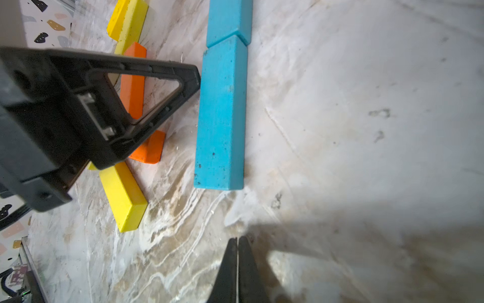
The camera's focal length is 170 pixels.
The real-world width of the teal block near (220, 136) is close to 31 mm.
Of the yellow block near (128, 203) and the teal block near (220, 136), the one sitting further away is the yellow block.
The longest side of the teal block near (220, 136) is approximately 88 mm.
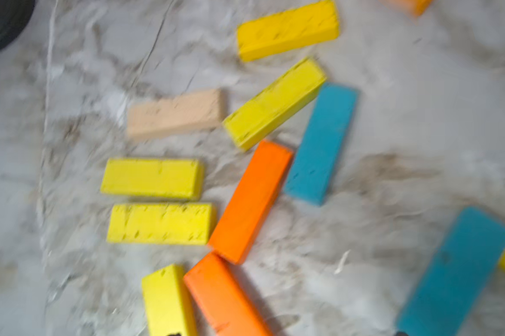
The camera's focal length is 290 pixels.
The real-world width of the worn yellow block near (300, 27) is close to 33 mm.
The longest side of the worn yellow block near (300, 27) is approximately 91 mm.
